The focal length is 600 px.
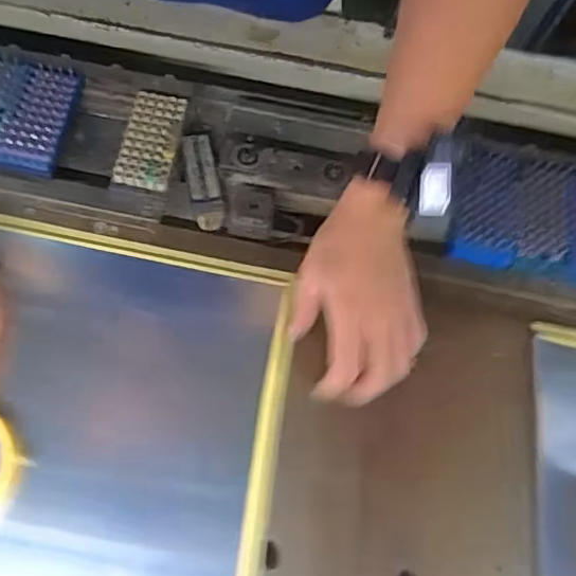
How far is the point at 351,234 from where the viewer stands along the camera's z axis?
472 mm

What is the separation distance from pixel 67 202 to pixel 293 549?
34.4 centimetres

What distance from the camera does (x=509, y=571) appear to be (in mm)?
494

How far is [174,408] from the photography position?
753 millimetres

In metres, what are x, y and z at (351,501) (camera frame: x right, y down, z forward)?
(0.046, 0.166, 0.499)

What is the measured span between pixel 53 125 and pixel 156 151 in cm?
10.1

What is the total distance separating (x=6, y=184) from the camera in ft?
1.690

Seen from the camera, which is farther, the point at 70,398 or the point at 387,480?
the point at 70,398

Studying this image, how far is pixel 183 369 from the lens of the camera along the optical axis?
2.525 ft

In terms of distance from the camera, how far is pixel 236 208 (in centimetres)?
56.7

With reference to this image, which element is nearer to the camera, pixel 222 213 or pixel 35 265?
pixel 222 213

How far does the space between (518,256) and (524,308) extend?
48 mm

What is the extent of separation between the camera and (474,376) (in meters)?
0.552

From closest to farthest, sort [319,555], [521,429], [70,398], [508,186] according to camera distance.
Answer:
[319,555]
[521,429]
[508,186]
[70,398]

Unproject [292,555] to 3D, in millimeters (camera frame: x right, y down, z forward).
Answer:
(1, 200, 474)

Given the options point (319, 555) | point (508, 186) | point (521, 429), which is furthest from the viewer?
point (508, 186)

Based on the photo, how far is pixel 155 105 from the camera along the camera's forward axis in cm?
56.4

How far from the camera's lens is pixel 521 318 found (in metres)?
0.583

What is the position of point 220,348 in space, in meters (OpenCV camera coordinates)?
(-0.090, 0.078, 0.787)

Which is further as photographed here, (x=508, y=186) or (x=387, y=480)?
(x=508, y=186)

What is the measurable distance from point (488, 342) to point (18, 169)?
1.483ft

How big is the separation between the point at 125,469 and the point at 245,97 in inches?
17.60

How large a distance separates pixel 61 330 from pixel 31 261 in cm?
9.8
